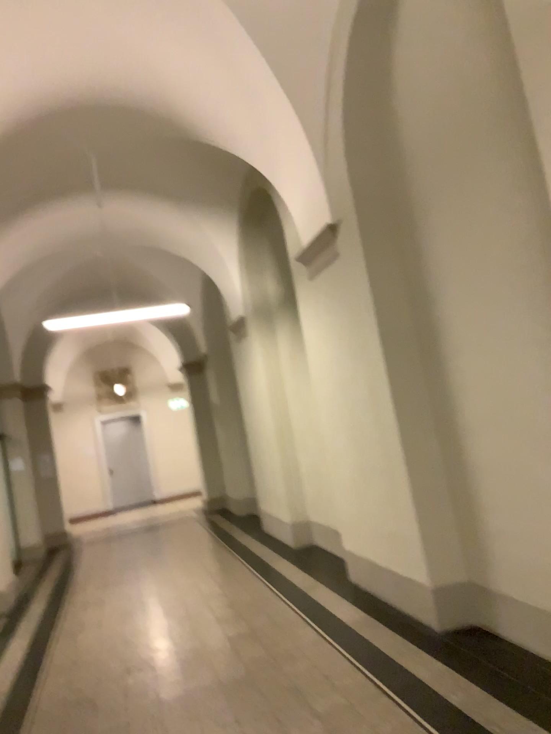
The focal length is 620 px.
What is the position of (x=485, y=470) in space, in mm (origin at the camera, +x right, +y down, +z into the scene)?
(1329, 701, 3879)

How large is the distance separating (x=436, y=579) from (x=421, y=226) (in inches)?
94.6

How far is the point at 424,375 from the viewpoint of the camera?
4.34 meters

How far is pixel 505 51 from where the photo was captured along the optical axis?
10.4 feet

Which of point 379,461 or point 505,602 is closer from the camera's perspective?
point 505,602

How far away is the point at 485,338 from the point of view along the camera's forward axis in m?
3.66

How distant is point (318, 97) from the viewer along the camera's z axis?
181 inches

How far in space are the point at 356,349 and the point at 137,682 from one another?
292 centimetres

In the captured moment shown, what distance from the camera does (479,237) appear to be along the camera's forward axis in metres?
3.57

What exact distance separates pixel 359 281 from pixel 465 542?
202 centimetres

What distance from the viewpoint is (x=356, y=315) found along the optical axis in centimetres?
486

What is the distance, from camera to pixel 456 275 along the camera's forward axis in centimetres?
386

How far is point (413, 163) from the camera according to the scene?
4188mm

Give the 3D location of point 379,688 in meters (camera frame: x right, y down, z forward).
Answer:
(0.61, 1.91, 3.57)

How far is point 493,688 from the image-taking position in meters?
3.35

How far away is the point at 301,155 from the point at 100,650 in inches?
169

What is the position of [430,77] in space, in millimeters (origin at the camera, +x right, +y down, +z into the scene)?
(964, -1738, 3795)

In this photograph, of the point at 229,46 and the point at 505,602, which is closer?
the point at 505,602

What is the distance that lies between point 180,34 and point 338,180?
1.56 meters

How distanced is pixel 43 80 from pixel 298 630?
4723mm
